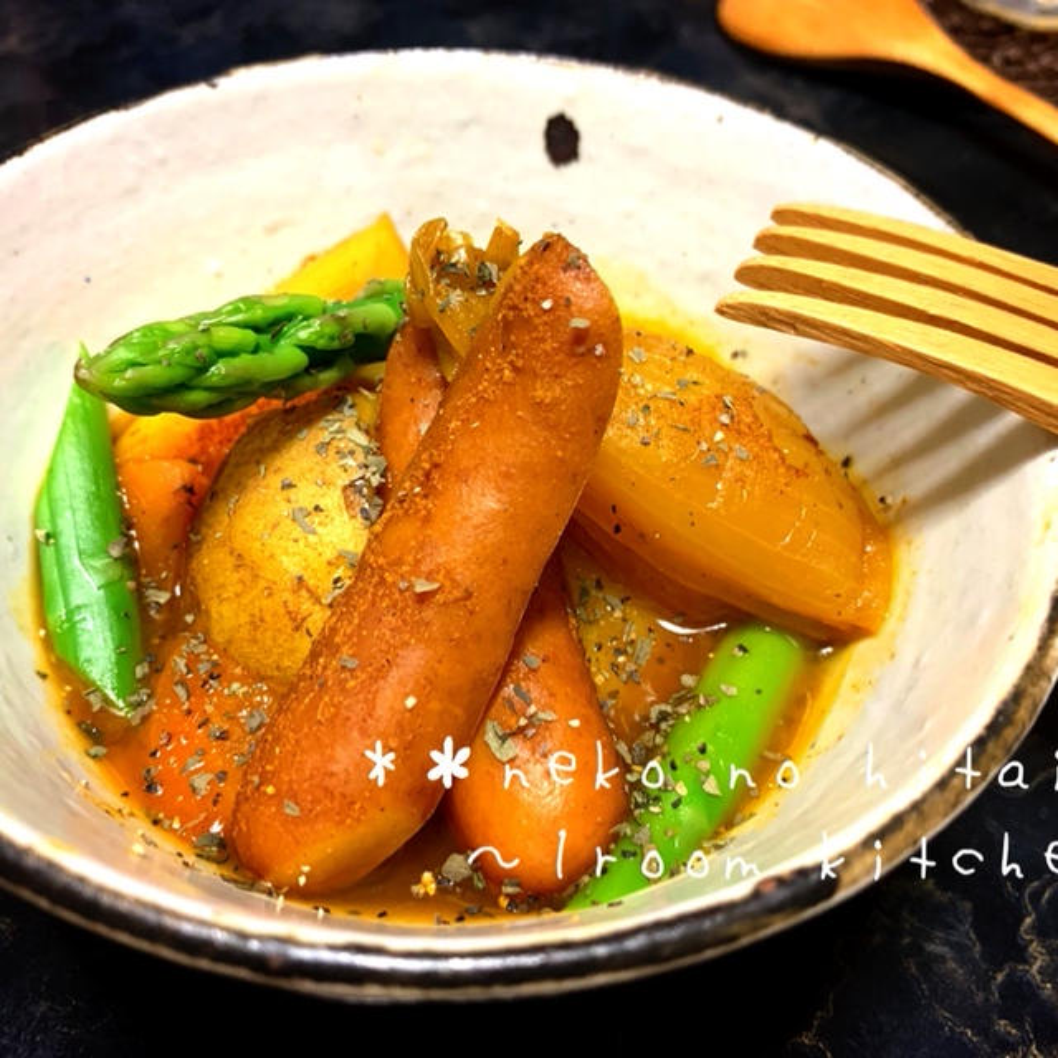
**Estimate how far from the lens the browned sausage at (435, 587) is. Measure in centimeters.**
Close to 22.4 centimetres.

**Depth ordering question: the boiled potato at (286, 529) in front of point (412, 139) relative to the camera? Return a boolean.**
True

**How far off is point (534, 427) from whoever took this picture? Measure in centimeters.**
Roughly 22.4 centimetres from the viewpoint.

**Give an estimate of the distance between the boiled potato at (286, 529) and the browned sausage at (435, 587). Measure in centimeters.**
roughly 3.9 centimetres

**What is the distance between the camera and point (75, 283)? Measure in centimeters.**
Its depth is about 28.4 centimetres.

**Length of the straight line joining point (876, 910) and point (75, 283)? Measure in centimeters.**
Estimated: 16.0 centimetres.

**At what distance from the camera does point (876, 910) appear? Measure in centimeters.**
25.1 centimetres or so.

